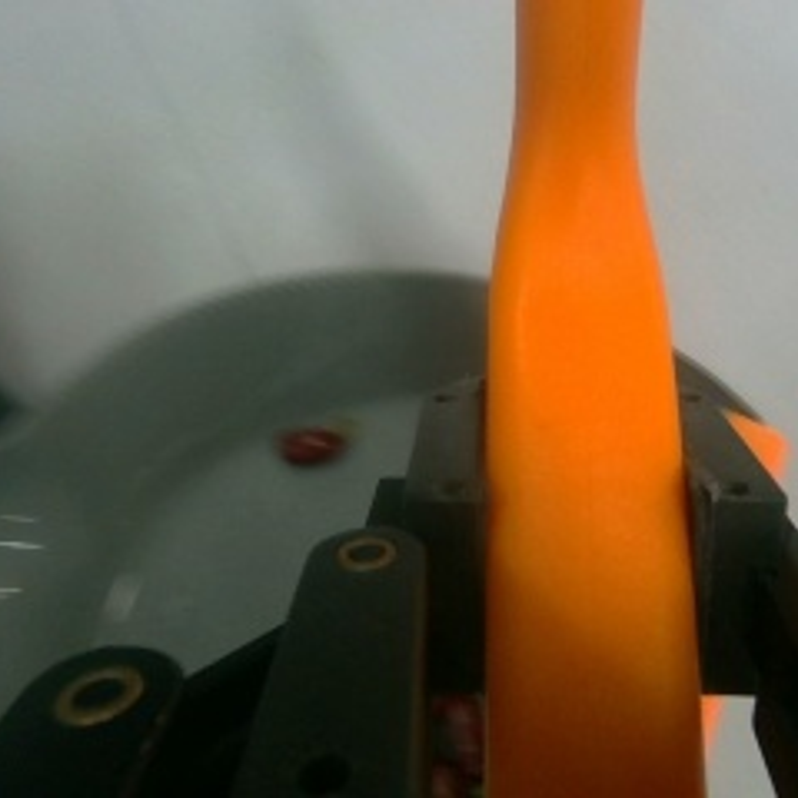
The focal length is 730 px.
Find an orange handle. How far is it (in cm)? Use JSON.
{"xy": [593, 666], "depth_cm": 7.4}
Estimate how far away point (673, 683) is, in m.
0.07
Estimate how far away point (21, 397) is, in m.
0.19
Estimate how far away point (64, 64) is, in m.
0.23
